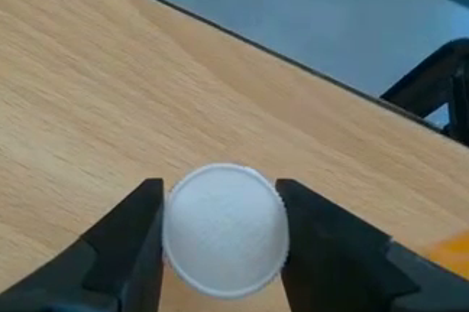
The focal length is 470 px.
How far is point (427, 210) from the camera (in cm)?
17.7
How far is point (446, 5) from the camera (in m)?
1.53
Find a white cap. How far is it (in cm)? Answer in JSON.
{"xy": [226, 228], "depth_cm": 9.2}
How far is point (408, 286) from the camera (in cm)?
6.1
